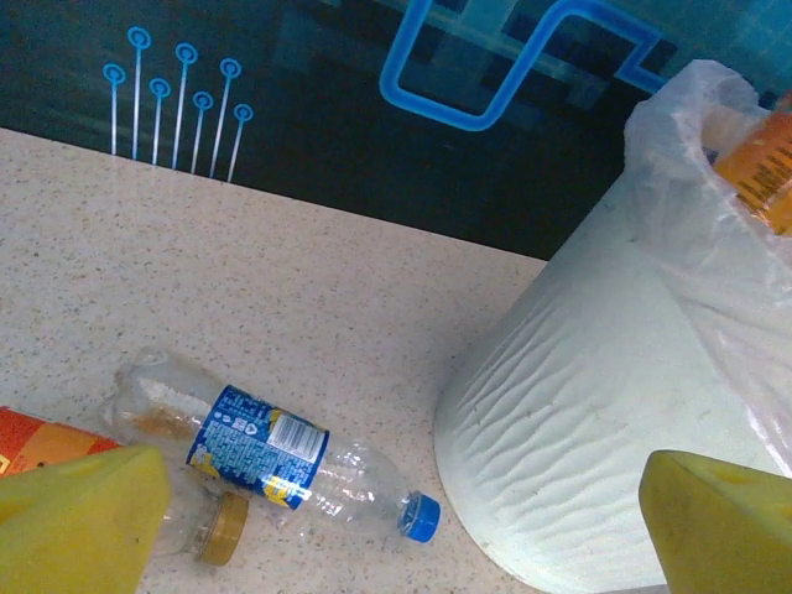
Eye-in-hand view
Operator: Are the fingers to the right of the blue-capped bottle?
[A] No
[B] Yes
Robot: [B] Yes
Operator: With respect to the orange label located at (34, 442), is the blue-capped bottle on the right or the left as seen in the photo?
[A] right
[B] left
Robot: [A] right
